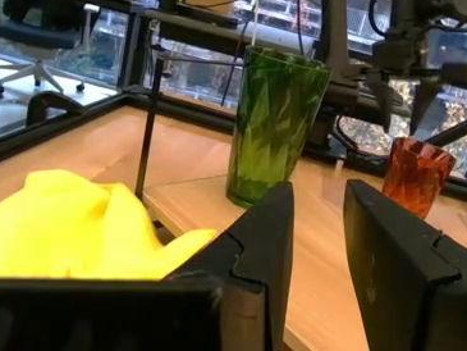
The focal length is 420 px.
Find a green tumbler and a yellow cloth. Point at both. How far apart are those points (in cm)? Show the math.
Green tumbler: at (284, 82), depth ~ 39.8 cm
Yellow cloth: at (68, 229), depth ~ 32.9 cm
Gap in the image plane ~ 21.4 cm
Depth gap = 39.8 - 32.9 = 6.9 cm
Straight-line distance = sqrt(gap in the image plane**2 + depth gap**2) = sqrt(21.4**2 + 6.9**2) = 22.5 cm
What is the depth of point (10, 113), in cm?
183.9
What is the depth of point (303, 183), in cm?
59.6
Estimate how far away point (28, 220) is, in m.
0.313
